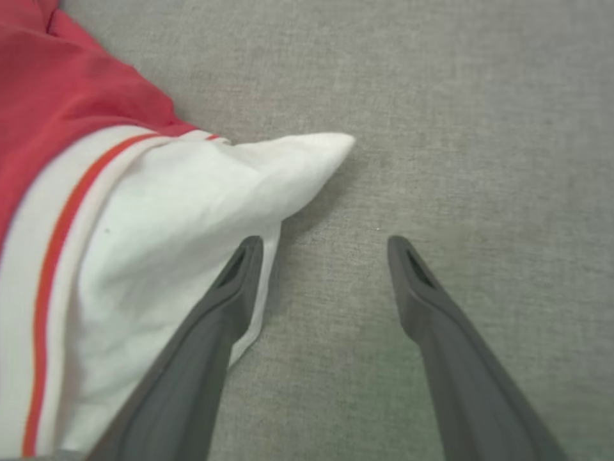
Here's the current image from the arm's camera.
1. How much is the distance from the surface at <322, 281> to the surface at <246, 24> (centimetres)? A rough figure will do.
Around 15 cm, point to point.
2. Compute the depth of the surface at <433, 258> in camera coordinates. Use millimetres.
The depth is 130 mm.
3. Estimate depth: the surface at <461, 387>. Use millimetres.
I'd estimate 61 mm.
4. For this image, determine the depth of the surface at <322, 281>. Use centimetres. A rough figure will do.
Maybe 13 cm.
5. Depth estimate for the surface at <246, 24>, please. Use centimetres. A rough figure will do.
I'd say 18 cm.
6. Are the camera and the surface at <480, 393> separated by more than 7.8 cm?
no
